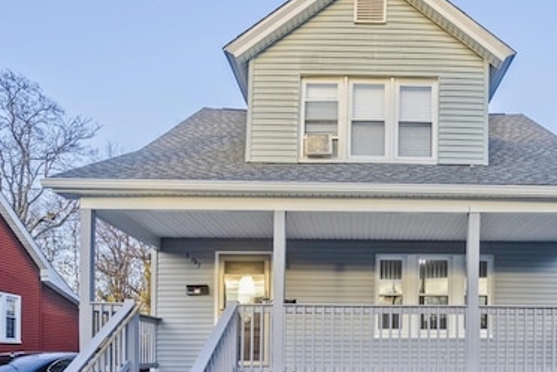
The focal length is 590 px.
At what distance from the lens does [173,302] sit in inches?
417

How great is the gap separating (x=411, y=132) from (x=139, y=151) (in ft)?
14.1

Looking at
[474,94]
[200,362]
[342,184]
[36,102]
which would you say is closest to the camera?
[200,362]

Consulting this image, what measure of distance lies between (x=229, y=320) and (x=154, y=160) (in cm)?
288

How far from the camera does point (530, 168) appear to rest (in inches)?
336

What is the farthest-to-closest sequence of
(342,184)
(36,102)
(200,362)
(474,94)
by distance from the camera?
(36,102) → (474,94) → (342,184) → (200,362)

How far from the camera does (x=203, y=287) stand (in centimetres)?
1047

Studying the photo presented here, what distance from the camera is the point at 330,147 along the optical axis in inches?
362

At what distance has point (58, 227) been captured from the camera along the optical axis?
67.4 ft

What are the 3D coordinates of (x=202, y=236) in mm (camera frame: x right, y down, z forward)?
(-1338, 910, 10605)

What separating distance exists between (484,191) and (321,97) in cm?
322

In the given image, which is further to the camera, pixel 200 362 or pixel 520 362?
pixel 520 362

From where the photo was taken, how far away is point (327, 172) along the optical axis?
8.48 metres

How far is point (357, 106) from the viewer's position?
31.1ft

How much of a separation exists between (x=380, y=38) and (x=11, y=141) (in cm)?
1010

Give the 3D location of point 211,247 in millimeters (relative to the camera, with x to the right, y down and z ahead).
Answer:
(-1190, 1104, 10661)

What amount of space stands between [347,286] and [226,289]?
2.17 m

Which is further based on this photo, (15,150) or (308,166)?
(15,150)

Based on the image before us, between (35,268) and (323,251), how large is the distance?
1050cm

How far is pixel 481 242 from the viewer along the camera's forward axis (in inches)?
401

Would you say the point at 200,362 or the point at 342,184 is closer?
the point at 200,362

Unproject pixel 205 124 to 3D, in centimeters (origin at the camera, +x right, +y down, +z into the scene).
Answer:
(-135, -114, 1138)

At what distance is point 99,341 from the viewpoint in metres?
6.80
